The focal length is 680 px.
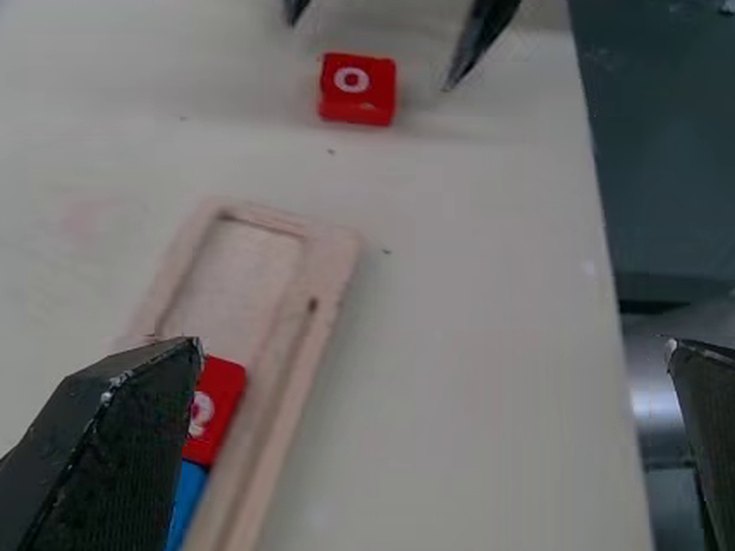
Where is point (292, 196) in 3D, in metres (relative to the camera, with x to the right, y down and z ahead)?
(-0.027, -0.029, 0.251)

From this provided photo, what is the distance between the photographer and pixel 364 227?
245mm

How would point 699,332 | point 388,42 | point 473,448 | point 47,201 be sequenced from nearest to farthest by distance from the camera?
point 473,448 < point 47,201 < point 388,42 < point 699,332

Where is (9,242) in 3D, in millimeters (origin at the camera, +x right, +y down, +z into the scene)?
(-120, -11, 227)

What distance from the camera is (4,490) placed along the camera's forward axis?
0.062 m

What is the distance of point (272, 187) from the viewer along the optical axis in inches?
9.94

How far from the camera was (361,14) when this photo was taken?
31.8cm

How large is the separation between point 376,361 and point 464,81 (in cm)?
14.5

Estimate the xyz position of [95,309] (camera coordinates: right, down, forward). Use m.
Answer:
(-0.087, 0.011, 0.216)

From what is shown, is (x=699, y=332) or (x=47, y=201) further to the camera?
(x=699, y=332)

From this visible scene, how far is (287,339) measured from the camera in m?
0.212

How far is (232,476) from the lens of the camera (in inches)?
7.27

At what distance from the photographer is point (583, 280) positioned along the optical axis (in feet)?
0.790

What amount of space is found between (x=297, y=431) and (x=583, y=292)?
0.112 meters

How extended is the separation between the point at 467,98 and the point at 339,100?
58mm

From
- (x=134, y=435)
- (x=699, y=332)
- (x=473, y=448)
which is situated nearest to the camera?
(x=134, y=435)

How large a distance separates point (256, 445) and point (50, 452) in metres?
0.129

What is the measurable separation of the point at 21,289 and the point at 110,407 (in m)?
0.168

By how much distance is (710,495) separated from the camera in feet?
0.296

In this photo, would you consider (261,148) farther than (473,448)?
Yes

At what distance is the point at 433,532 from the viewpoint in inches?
7.25

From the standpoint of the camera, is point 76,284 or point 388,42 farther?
point 388,42
